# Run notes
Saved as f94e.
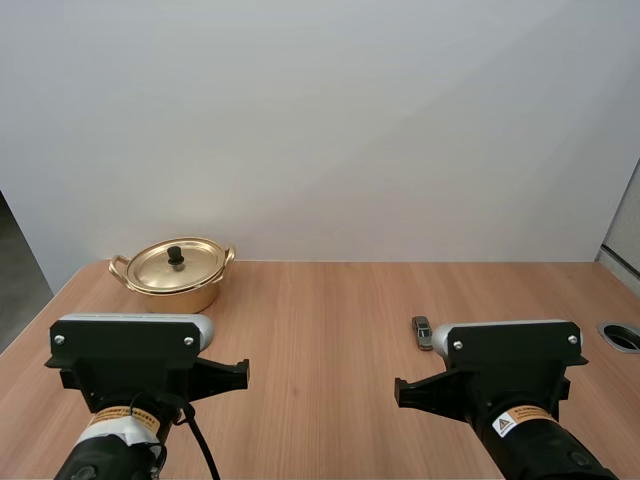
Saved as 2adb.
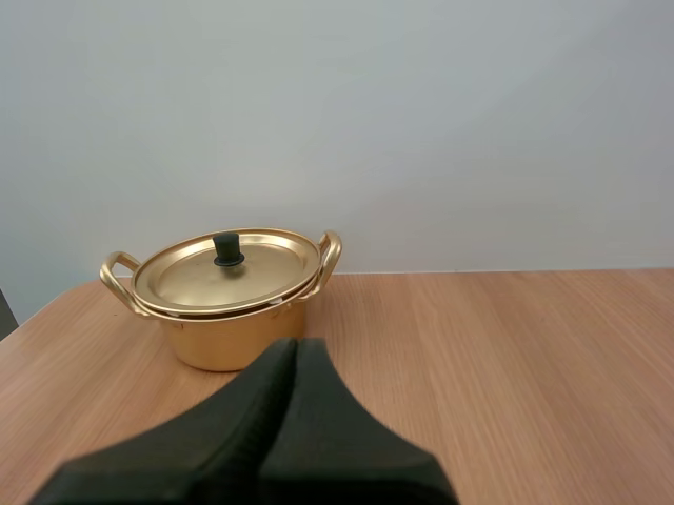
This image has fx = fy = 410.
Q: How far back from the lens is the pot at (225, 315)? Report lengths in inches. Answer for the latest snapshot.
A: roughly 12.0 inches
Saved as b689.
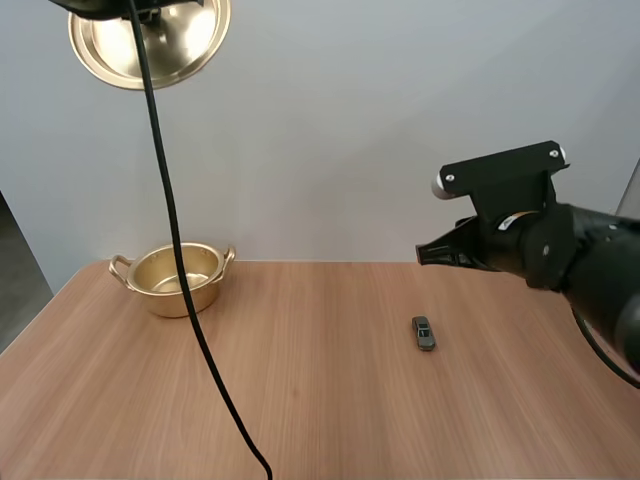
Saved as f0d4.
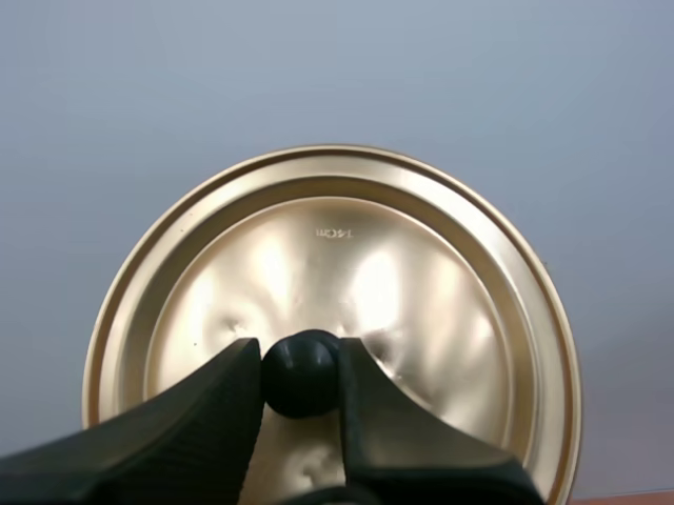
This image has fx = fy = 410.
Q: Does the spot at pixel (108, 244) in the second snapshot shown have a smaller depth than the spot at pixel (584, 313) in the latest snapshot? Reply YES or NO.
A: NO
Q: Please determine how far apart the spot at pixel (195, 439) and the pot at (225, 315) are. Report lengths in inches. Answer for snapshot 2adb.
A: roughly 10.0 inches
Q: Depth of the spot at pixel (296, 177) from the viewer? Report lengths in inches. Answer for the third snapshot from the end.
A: roughly 18.0 inches
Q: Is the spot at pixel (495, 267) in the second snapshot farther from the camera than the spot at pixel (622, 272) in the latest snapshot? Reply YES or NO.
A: YES
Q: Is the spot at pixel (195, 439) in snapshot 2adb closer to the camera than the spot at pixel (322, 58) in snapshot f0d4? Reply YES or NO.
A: YES
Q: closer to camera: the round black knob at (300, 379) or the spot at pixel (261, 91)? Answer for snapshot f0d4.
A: the round black knob at (300, 379)
